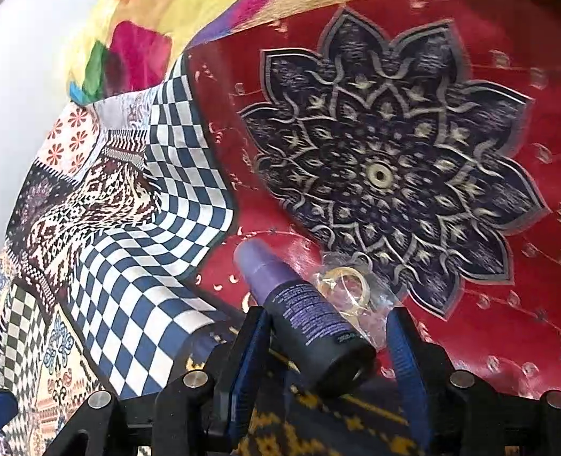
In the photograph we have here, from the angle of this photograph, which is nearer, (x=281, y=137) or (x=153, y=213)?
(x=281, y=137)

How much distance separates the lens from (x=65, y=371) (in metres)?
0.18

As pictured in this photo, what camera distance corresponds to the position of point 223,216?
0.20 m

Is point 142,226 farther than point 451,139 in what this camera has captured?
Yes

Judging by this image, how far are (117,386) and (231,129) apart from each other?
0.478 ft

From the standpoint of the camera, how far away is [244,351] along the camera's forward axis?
9.1 centimetres

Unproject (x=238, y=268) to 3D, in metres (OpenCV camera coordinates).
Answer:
(-0.021, 0.020, 0.163)

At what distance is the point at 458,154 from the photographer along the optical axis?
3.51 inches

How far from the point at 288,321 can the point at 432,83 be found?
91mm

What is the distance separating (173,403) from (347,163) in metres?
0.10

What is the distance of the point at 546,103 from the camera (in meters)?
0.06

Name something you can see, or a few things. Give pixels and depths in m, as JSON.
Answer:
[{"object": "patchwork-print bedcover", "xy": [495, 149], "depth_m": 0.079}]

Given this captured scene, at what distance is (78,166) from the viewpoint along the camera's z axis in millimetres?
415

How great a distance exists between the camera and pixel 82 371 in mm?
171

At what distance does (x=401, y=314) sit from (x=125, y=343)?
0.448ft

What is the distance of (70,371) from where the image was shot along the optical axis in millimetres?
180

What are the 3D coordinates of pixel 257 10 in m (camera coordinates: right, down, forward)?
(-0.012, -0.086, 0.110)

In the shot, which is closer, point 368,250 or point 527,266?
point 527,266
